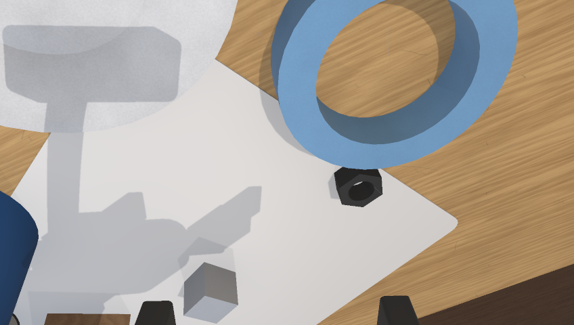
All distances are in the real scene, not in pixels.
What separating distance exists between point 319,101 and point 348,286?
189 mm

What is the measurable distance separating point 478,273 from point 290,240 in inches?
7.31

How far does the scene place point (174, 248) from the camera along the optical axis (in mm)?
281

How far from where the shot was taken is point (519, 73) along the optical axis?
232 millimetres

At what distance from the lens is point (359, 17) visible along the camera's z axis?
19.6 centimetres

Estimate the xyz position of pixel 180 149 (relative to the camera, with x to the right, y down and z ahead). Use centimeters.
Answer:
(-5.8, -0.7, 22.8)

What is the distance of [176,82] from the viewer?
187mm

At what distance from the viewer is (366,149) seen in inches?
8.55

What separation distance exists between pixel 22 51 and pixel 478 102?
0.682ft

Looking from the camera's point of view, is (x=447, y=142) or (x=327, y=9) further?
(x=447, y=142)

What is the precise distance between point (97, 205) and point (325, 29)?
16.6 cm

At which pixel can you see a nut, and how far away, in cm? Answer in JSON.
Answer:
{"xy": [359, 190], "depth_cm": 26.4}

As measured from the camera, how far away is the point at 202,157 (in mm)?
234

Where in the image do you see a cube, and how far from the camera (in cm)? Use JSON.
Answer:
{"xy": [210, 293], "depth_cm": 28.0}

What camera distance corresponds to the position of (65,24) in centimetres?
17.3

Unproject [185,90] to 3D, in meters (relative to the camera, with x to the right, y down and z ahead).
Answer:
(-0.046, -0.032, 0.189)

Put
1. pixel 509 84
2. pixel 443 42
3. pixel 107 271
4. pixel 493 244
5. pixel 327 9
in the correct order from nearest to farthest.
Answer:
pixel 327 9
pixel 443 42
pixel 509 84
pixel 107 271
pixel 493 244

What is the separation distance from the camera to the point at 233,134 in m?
0.23

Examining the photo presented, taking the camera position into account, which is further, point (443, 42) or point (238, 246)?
point (238, 246)
